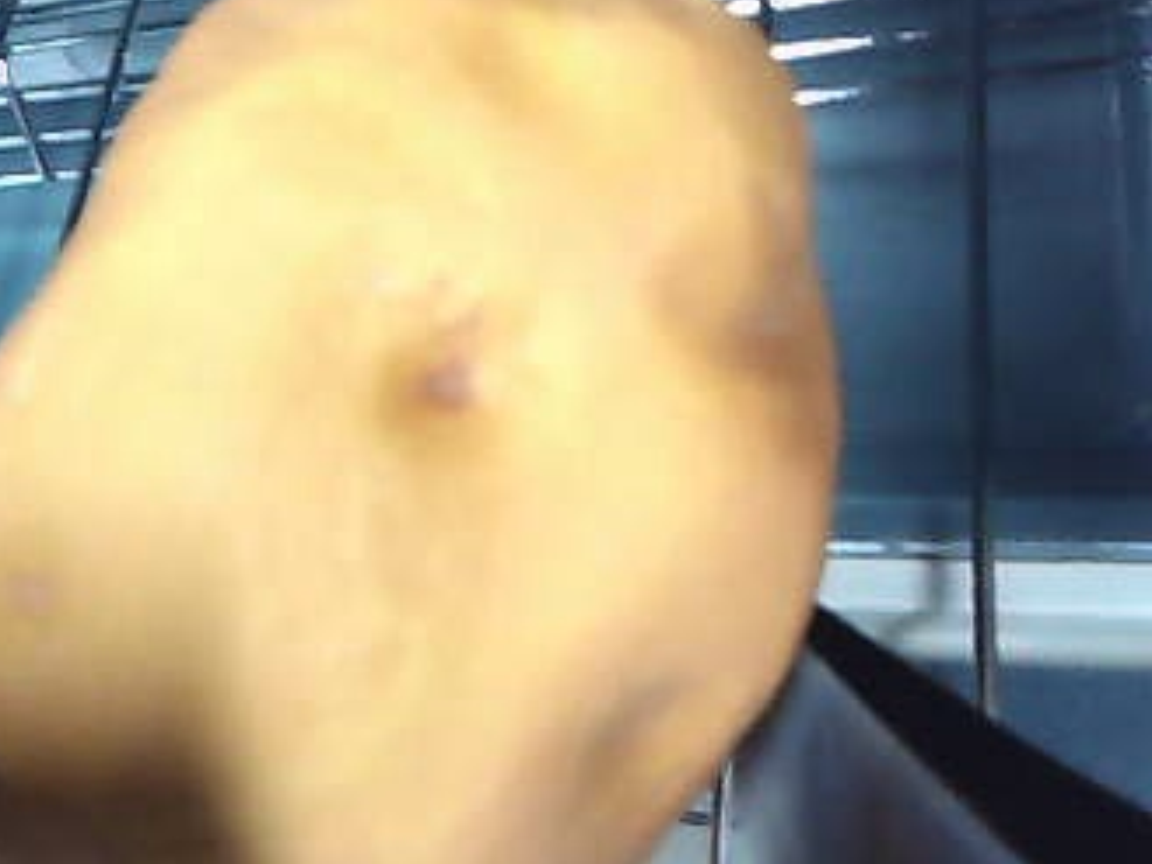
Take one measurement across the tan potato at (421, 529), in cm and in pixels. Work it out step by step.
True size: about 5.2 cm
Endpoints: (37, 302), (748, 722)
Size in the image = sqrt((748 - 37)^2 + (722 - 302)^2) = 826 px
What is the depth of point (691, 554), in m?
0.091
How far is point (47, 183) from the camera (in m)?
0.309
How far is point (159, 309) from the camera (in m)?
0.094
